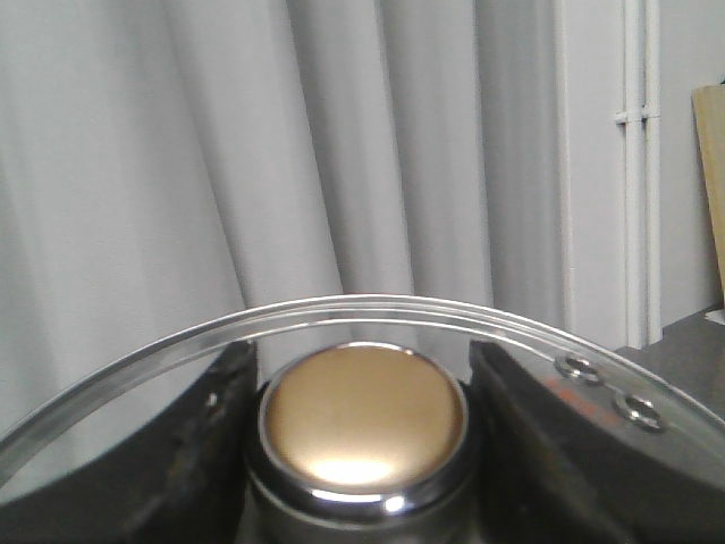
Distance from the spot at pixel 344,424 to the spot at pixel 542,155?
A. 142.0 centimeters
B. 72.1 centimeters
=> B.
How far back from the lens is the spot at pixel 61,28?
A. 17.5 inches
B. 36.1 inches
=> A.
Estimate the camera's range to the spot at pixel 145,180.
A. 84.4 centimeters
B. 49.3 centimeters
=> B.
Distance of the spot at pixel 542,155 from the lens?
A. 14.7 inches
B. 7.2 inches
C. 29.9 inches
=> C.
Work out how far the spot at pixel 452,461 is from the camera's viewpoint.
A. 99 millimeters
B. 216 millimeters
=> A.
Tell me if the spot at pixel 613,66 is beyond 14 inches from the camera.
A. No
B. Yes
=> B.
